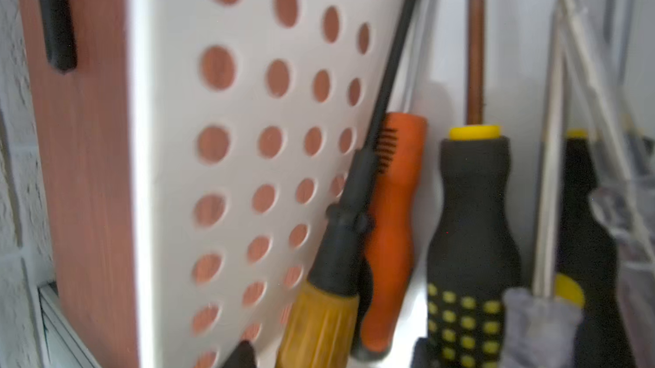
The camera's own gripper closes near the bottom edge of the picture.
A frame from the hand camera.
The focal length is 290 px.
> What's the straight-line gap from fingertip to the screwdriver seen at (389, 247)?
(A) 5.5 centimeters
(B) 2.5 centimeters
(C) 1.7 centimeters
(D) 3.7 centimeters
D
